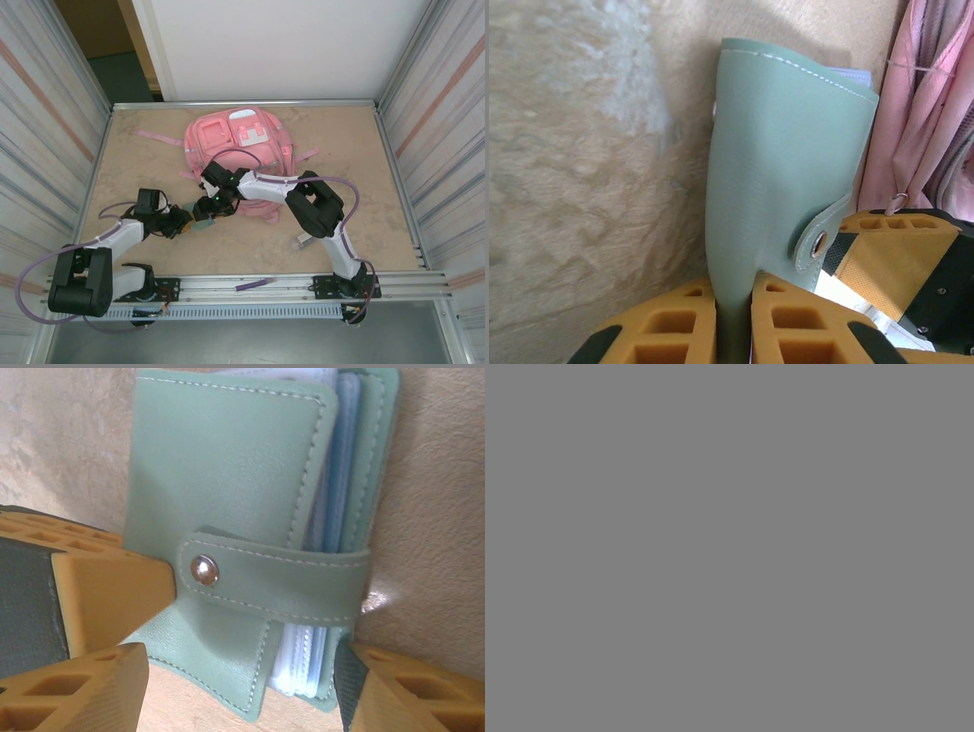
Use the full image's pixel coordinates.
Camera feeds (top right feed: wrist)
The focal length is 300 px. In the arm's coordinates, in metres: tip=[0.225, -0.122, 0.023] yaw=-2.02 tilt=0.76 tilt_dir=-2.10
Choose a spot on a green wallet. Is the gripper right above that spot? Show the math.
Green wallet: pixel (784, 167)
Where the gripper would land: (707, 267)
Gap right in the picture ≈ 0.010 m
Gap up in the picture ≈ 0.042 m
Picture right, in the arm's axes = (cos(yaw), sin(yaw)) = (cos(-2.02), sin(-2.02)) = (-0.434, -0.901)
Picture up, in the arm's axes = (-sin(yaw), cos(yaw)) = (0.901, -0.434)
Move = gap right × picture right + gap up × picture up = 0.010 × (-0.434, -0.901) + 0.042 × (0.901, -0.434) = (0.034, -0.027) m
Target = tip + move = (0.225, -0.122) + (0.034, -0.027) = (0.259, -0.149) m
Length of the move = √(0.034² + (-0.027)²) = 0.043 m
Lined up (within 0.02 m)? 0.043 ≥ 0.02, so no
